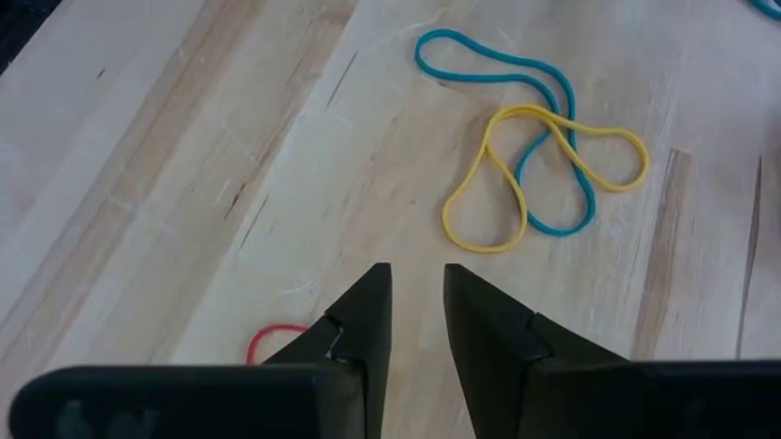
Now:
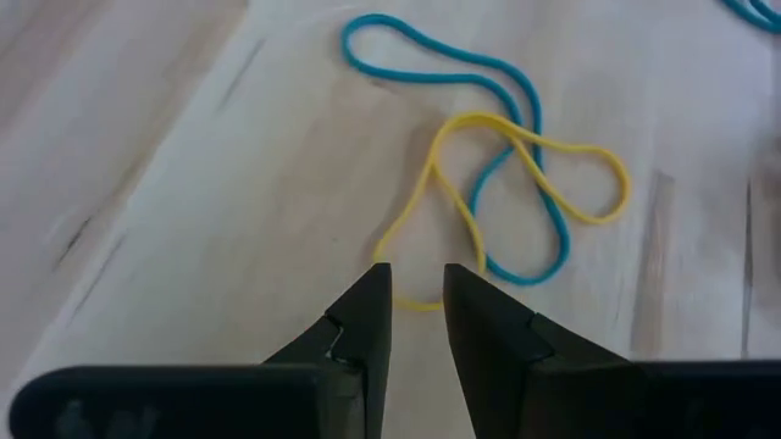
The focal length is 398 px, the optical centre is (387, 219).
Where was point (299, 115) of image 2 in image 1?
[385, 109]
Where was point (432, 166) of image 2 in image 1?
[486, 146]
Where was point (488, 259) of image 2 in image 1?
[530, 216]
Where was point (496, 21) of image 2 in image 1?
[538, 29]
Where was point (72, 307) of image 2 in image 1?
[238, 244]
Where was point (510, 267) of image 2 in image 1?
[547, 222]
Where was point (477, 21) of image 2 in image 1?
[522, 30]
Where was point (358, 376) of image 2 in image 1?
on the gripper
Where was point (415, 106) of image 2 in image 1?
[472, 101]
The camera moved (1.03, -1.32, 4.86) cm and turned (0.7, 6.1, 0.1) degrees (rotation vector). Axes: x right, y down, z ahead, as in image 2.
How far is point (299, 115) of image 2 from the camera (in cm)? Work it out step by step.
In image 1: (385, 109)
Lens distortion: small
Without the rotation = (385, 109) rotated by (-0.7, -6.1, -0.1) degrees = (342, 114)
Disparity in x = 342 - 299 = 43 px
Pixels from centre = 342 - 387 = -45 px
Depth = (focal length * move right - pixels from centre * move ahead) / disparity = (398 * 1.03 - (-45) * 4.86) / 43 = (409.94 - (-218.7)) / 43 = 628.64 / 43 = 14.6 cm
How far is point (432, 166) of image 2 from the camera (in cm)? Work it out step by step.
In image 1: (486, 146)
Lens distortion: small
Without the rotation = (486, 146) rotated by (-0.7, -6.1, -0.1) degrees = (442, 152)
Disparity in y = 152 - 166 = -14 px
Pixels from centre = 152 - 219 = -67 px
Depth = (focal length * move down - pixels from centre * move ahead) / disparity = (398 * (-1.32) - (-67) * 4.86) / (-14) = (-525.36 - (-325.62)) / (-14) = -199.74 / (-14) = 14.3 cm
